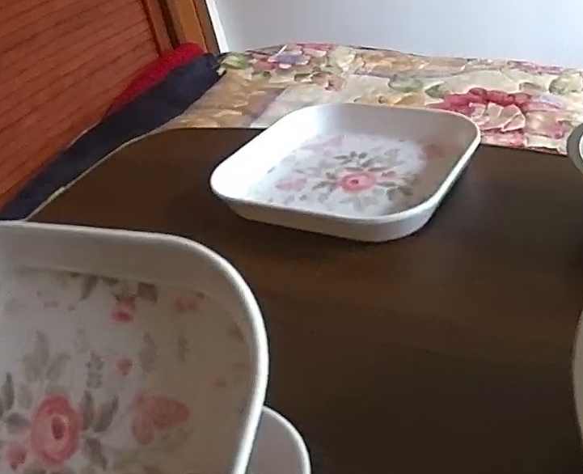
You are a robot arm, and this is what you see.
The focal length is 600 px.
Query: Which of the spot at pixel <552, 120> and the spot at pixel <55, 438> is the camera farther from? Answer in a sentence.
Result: Checking the spot at pixel <552, 120> against the spot at pixel <55, 438>, the farther from the camera turns out to be the spot at pixel <552, 120>.
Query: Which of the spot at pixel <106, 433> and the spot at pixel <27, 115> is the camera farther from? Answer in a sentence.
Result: Checking the spot at pixel <106, 433> against the spot at pixel <27, 115>, the farther from the camera turns out to be the spot at pixel <27, 115>.
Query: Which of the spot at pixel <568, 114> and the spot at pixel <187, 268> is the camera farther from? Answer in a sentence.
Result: Checking the spot at pixel <568, 114> against the spot at pixel <187, 268>, the farther from the camera turns out to be the spot at pixel <568, 114>.
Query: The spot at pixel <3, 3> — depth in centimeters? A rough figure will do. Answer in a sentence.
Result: Looking through the camera, the spot at pixel <3, 3> is about 89cm away.
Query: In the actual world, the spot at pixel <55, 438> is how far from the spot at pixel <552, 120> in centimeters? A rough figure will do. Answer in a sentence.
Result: Measured point to point, the spot at pixel <55, 438> and the spot at pixel <552, 120> are 101cm apart.
